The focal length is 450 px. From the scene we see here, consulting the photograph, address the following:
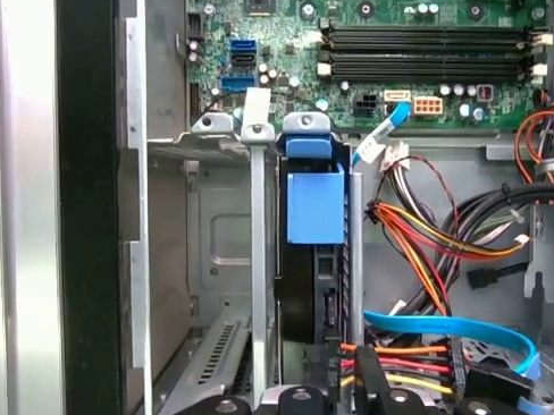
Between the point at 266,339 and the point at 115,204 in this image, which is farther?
the point at 266,339

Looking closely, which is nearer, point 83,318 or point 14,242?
point 83,318

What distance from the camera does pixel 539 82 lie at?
0.960 ft

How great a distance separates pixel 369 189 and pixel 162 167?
0.140 m

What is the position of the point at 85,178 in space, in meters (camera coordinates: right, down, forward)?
(-0.063, -0.010, 0.153)

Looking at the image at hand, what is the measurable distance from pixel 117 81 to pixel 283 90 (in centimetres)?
16.5

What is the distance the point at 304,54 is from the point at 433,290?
17.3cm

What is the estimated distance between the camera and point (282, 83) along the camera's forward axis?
300mm

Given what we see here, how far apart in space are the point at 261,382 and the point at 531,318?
0.241 m

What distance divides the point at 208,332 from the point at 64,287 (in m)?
0.151

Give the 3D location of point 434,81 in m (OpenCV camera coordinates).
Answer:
(0.106, -0.085, 0.292)

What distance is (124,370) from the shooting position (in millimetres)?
159

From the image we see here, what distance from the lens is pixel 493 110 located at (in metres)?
0.296

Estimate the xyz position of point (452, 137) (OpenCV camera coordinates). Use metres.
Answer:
(0.124, -0.049, 0.308)

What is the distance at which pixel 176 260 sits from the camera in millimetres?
293

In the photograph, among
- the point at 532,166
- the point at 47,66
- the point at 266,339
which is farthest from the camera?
the point at 47,66

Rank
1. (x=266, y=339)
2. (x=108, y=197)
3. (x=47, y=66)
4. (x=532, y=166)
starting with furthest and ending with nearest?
(x=47, y=66)
(x=532, y=166)
(x=266, y=339)
(x=108, y=197)

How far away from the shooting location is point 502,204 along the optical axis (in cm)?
26.5

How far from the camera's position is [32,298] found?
0.340m

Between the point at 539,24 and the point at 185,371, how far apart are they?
314mm

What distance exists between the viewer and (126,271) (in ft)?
0.521

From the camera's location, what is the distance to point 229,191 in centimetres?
32.4

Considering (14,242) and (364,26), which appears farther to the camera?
(14,242)
